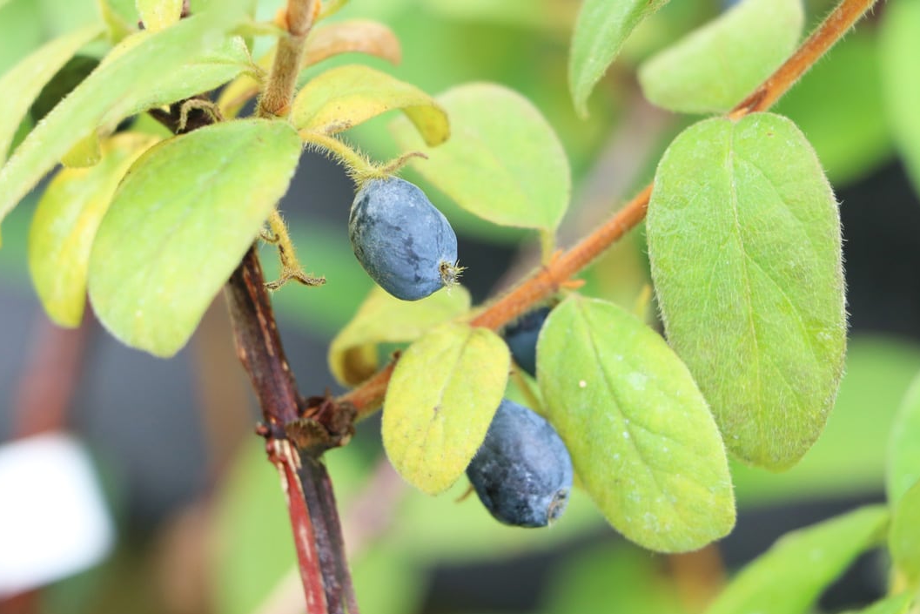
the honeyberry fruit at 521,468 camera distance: 0.171 meters
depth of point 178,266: 0.141 meters
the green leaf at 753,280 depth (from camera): 0.163 meters
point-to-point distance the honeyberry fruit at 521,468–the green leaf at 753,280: 0.031 meters
